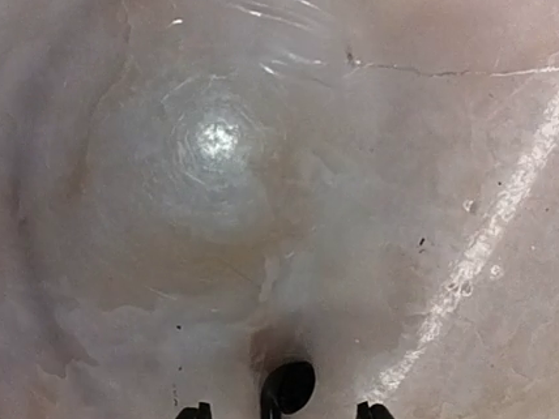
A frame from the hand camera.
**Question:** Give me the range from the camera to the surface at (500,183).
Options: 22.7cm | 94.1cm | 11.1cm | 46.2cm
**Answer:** 11.1cm

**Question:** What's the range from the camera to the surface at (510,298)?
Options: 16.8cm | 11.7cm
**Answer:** 11.7cm

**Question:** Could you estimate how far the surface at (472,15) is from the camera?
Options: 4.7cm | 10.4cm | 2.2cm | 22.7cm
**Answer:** 10.4cm

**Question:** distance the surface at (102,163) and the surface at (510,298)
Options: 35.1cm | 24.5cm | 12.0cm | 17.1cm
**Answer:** 12.0cm

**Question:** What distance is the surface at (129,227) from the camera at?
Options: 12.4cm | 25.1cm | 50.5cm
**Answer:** 12.4cm

